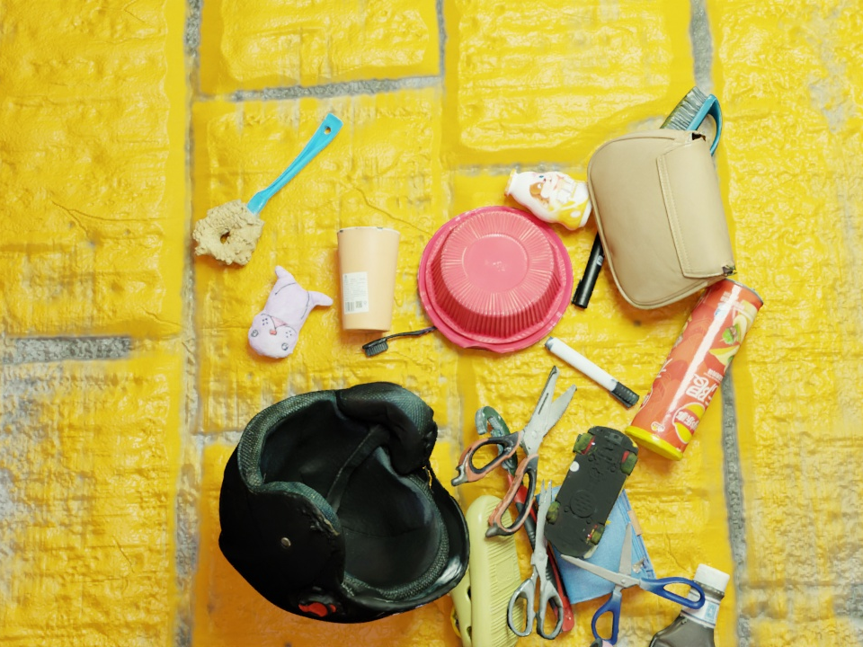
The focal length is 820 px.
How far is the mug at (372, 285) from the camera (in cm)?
100.9
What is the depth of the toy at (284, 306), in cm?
102.3
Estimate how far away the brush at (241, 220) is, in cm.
105.7
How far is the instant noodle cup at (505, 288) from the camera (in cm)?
99.7
